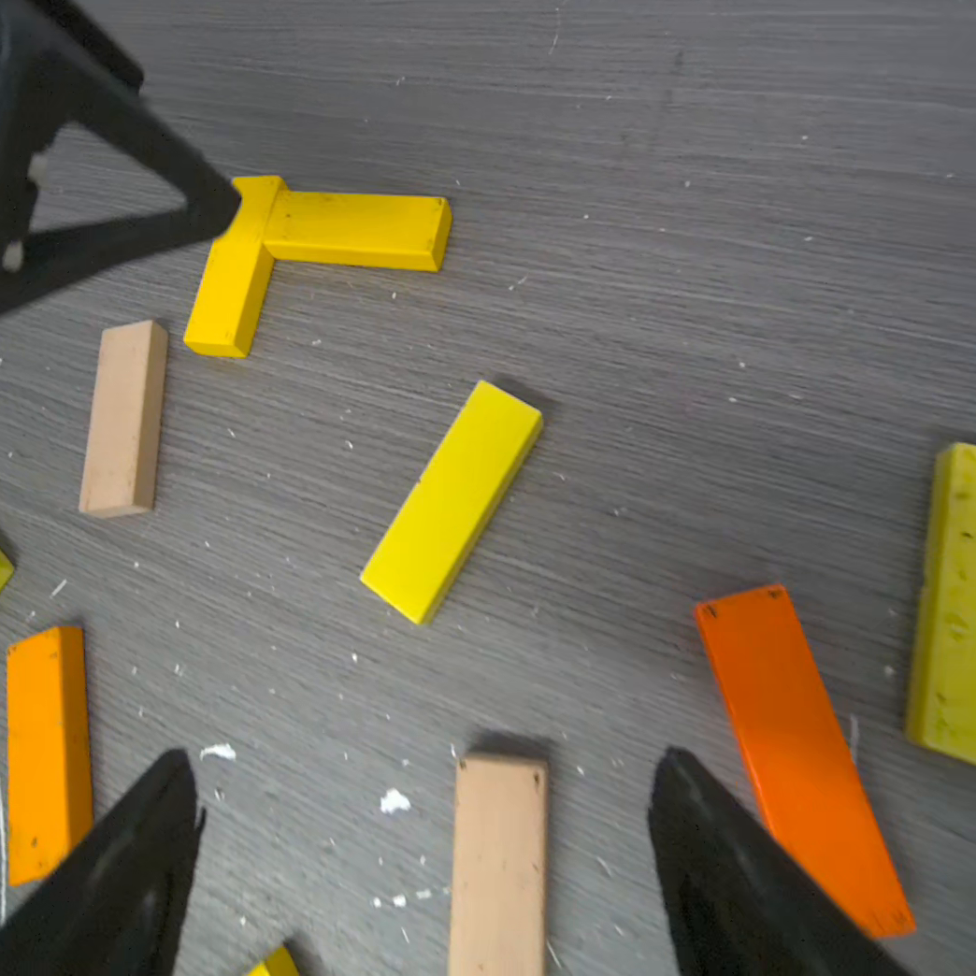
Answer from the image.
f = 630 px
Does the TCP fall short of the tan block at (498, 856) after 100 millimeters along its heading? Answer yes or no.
no
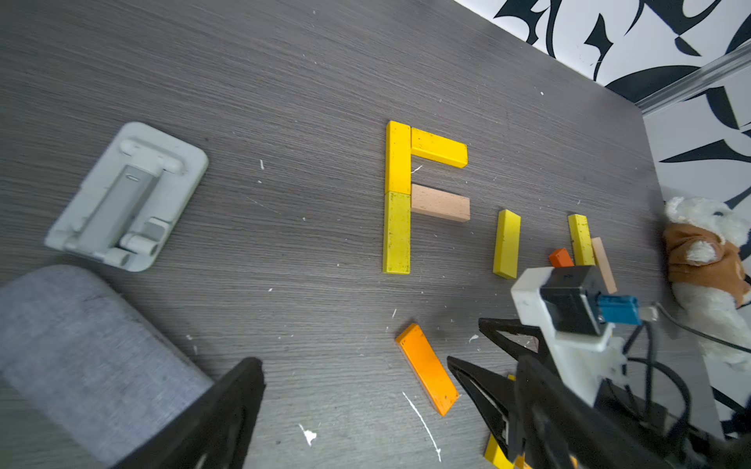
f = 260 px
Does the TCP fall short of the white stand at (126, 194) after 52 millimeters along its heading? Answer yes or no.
yes
